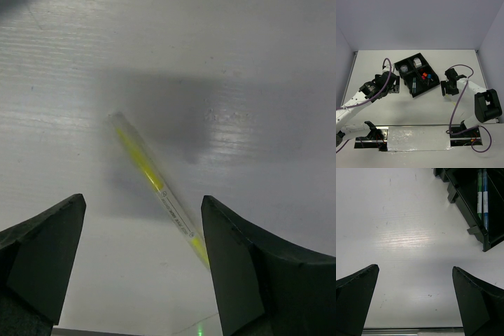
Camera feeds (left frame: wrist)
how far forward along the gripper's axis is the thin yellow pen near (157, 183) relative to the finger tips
approx. 22 millimetres
